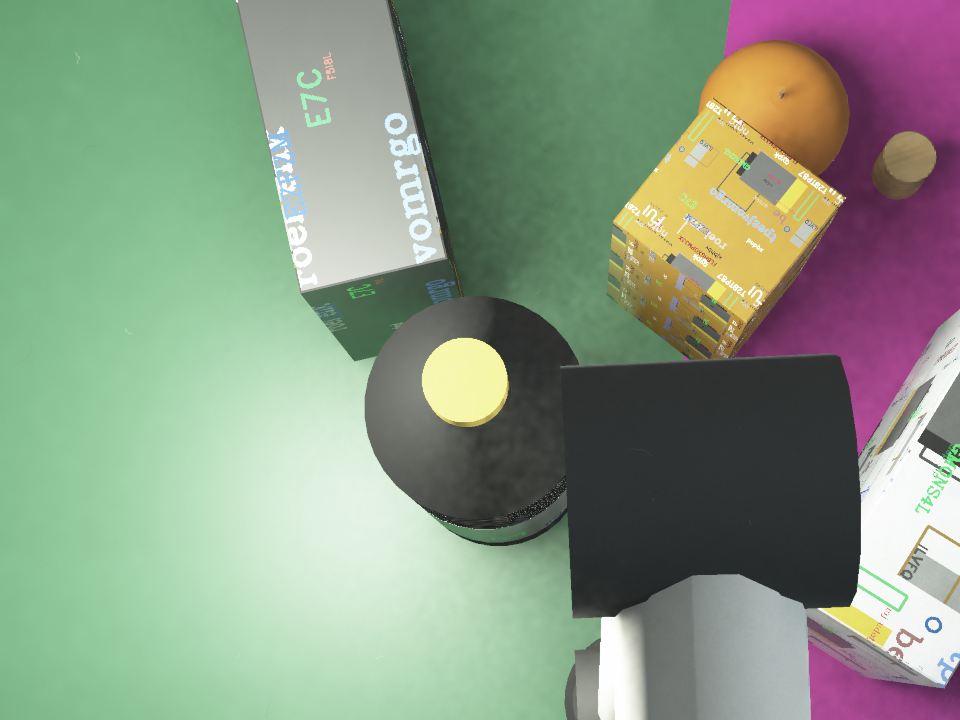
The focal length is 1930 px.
Query: How far is the cylinder at pixel (x=903, y=165) located from the box at pixel (x=716, y=235) (inches)? Digits only.
Result: 7.4
Query: Point (x=127, y=86) — depth (inches)? Digits only.
Result: 40.4
Query: Which is closer to the camera if you compare the box at pixel (x=716, y=235) and the cylinder at pixel (x=903, y=165)?
Result: box
Query: Say which is nearer to the lens: point (x=766, y=101) or the bottle at pixel (x=474, y=417).
Result: bottle at pixel (x=474, y=417)
Query: Between point (x=924, y=437) and point (x=713, y=90), which is at greater depth?
Result: point (x=713, y=90)
Query: How much distance separates the camera from point (x=915, y=387) (inches)? Digits only.
Result: 35.6
Query: What's the camera depth reading for point (x=20, y=45) (inches)? Digits only.
Result: 40.6
